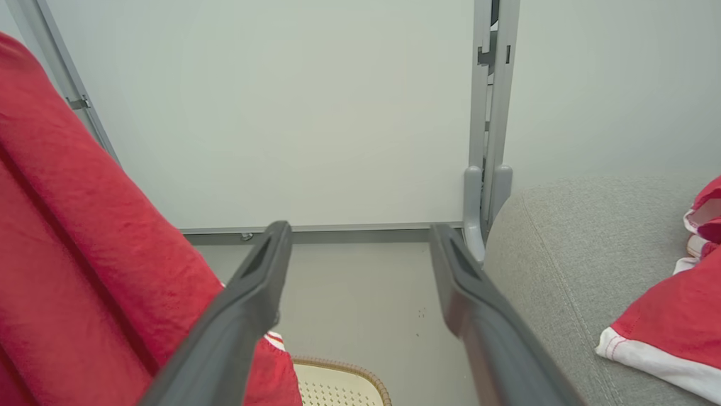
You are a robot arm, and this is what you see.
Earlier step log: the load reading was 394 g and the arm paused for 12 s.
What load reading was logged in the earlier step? The logged load reading was 394 g.
Depth reading at the spot at (627, 395)? 268 mm
Is it the basket at pixel (347, 395) or the seat at pixel (554, 268) that's farther from the camera? the basket
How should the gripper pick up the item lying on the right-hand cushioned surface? Pinch a loose fold of the fabric gently and lift it slowly so it doesn't snag or drag.
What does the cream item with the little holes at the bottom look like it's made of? It looks like it's made of plastic.
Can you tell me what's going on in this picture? A two-fingered gripper faces a gap between a large red fabric item on the left and a grey upholstered piece with red and white cloth on the right, with a cream perforated item low down and white panels behind.
